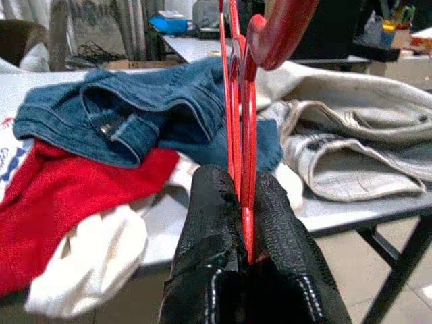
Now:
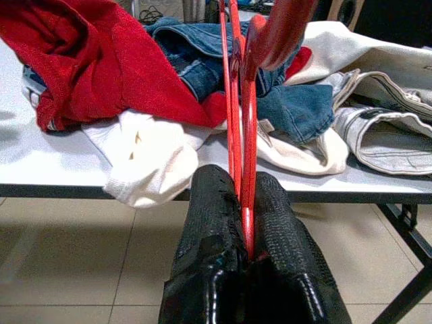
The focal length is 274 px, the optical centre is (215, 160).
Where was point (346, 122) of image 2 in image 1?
[295, 153]
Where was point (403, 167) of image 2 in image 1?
[356, 192]
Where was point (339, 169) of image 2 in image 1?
[297, 205]
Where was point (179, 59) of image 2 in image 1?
[114, 115]
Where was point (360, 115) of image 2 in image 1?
[307, 146]
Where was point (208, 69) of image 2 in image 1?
[146, 124]
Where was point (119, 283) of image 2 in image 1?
out of view
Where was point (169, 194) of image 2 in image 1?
[116, 283]
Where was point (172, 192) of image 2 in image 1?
[119, 280]
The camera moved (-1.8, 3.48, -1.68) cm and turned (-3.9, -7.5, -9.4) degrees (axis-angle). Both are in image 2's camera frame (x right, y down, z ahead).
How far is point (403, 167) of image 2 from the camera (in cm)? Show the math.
Same point in image 1: (356, 192)
Lens distortion: small
Without the rotation = (356, 192) rotated by (3.9, 7.5, 9.4) degrees = (397, 202)
Shift in y = 202 - 167 = 35 px
Pixels from centre = 202 - 160 = 42 px
Depth = (focal length · move down - pixels from centre · move ahead) / shift = (274 · 3.48 - 42 · (-1.68)) / 35 = (953.52 - (-70.56)) / 35 = 1024.08 / 35 = 29.3 cm
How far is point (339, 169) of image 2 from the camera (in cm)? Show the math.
Same point in image 1: (297, 205)
Lens distortion: small
Without the rotation = (297, 205) rotated by (3.9, 7.5, 9.4) degrees = (329, 204)
Shift in y = 204 - 169 = 35 px
Pixels from centre = 204 - 160 = 44 px
Depth = (focal length · move down - pixels from centre · move ahead) / shift = (274 · 3.48 - 44 · (-1.68)) / 35 = (953.52 - (-73.92)) / 35 = 1027.44 / 35 = 29.4 cm
